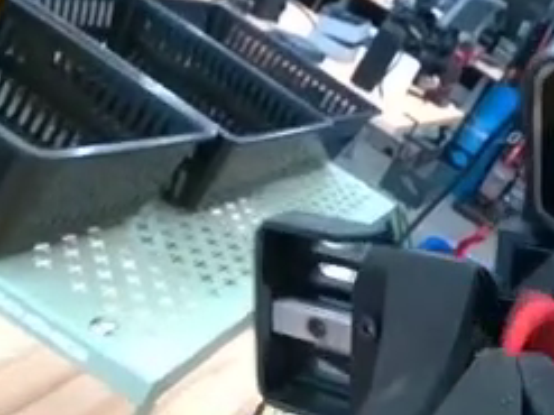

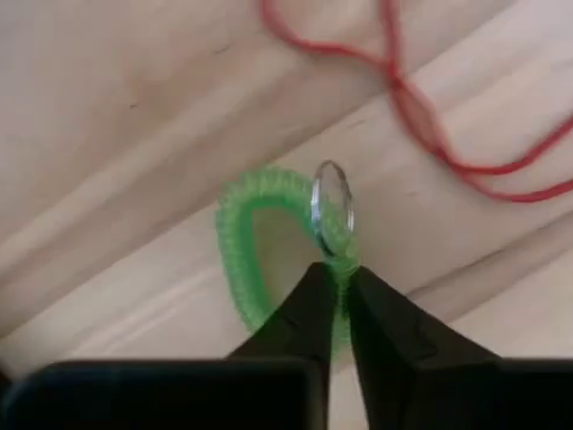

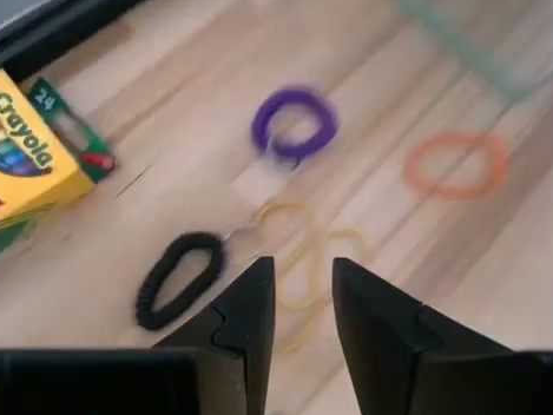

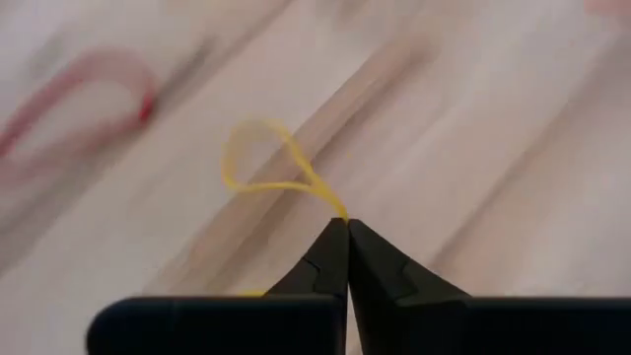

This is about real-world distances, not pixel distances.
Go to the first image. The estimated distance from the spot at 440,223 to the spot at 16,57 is 3.106 m.
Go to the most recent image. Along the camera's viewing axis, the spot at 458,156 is 0.161 m out.
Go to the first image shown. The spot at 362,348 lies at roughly 0.166 m from the camera.
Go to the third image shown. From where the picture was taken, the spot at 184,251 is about 0.211 m away.
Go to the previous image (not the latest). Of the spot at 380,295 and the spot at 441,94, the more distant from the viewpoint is the spot at 441,94.
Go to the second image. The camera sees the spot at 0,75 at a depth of 0.104 m.
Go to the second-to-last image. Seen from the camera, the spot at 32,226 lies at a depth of 0.201 m.
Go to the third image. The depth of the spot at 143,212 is 0.216 m.
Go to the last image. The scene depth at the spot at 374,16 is 0.151 m.
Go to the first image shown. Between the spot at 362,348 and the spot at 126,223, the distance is 0.203 m.
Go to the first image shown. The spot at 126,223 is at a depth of 0.349 m.
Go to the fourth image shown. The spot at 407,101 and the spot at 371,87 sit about 0.020 m from each other.
